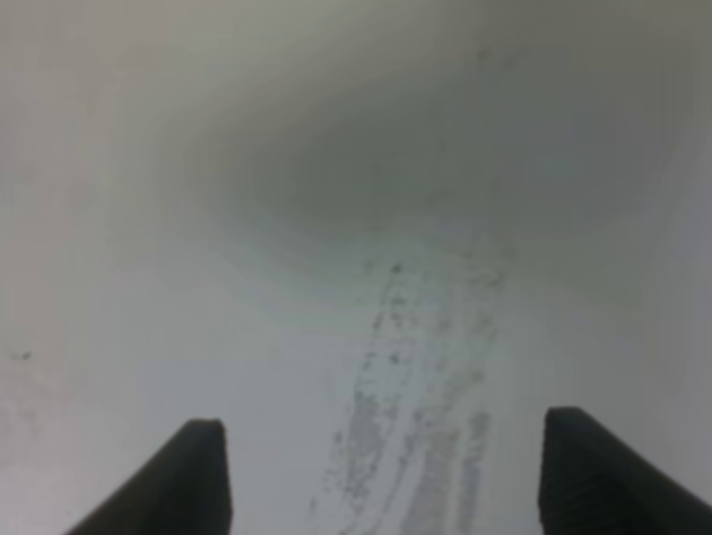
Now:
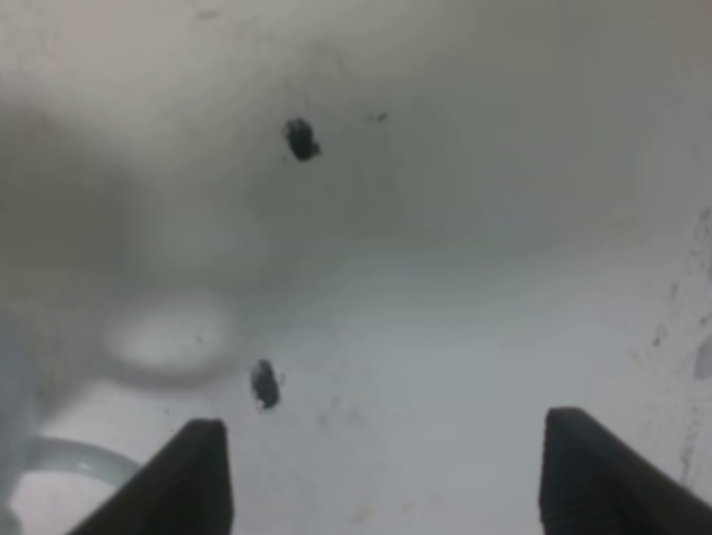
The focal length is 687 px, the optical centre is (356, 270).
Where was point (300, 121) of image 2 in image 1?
out of view
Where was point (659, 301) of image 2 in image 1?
[293, 515]
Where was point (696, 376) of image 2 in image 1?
out of view
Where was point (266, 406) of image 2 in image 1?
out of view
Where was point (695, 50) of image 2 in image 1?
[322, 299]
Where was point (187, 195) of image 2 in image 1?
out of view
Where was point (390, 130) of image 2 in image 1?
[30, 369]
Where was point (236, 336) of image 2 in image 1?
out of view
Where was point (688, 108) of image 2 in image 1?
[317, 348]
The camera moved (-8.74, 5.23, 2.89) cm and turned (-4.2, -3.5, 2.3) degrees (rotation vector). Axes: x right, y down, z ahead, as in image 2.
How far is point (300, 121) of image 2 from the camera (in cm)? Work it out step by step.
Same point in image 1: out of view, so can't triangulate
Depth by eye ≈ 17.0 cm
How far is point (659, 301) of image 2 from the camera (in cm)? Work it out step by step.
Same point in image 1: (293, 515)
Lens distortion: small
Without the rotation = (293, 515) rotated by (4.2, 3.5, -2.3) degrees = (345, 460)
Disparity in x = 345 - 659 = -314 px
Pixels from centre = 345 - 356 = -11 px
Depth = (focal length · move right - pixels from centre · move ahead) / disparity = (687 · (-8.74) - (-11) · 2.89) / (-314) = (-6004.38 - (-31.79)) / (-314) = -5972.59 / (-314) = 19.0 cm
